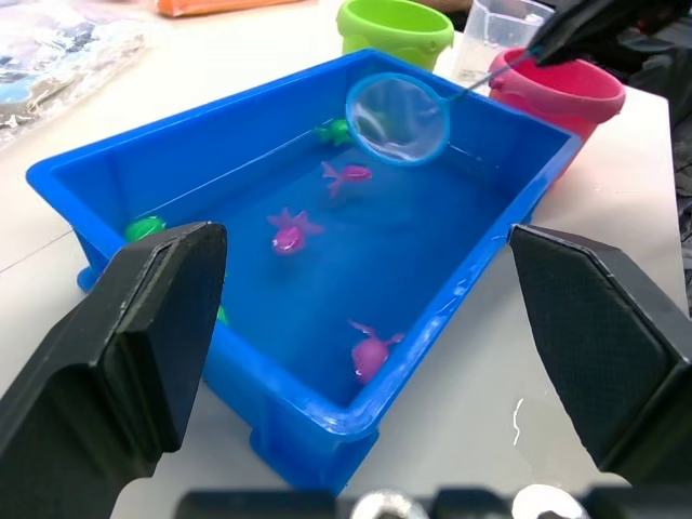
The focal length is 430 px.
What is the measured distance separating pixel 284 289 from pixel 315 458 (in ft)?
0.34

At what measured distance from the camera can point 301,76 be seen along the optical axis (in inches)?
11.85

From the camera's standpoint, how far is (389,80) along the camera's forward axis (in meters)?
0.31

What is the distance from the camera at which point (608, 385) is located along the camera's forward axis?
0.07m

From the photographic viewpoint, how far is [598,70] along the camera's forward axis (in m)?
0.39

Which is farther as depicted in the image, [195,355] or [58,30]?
[58,30]

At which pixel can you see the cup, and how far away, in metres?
(500, 26), 0.441 metres

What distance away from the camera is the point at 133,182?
0.23 metres

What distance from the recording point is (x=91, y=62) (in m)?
0.43

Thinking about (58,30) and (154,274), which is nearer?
(154,274)

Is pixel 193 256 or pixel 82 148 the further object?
pixel 82 148

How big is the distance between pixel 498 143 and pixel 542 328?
277mm

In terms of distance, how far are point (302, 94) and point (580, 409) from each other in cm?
28.5

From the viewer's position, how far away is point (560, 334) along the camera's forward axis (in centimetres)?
7.8

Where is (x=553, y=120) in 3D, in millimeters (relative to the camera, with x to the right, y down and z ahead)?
(167, -107, 336)

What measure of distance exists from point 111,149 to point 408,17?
0.36 meters

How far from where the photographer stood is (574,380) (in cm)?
7.4

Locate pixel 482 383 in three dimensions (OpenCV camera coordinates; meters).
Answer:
(0.076, 0.069, 0.230)
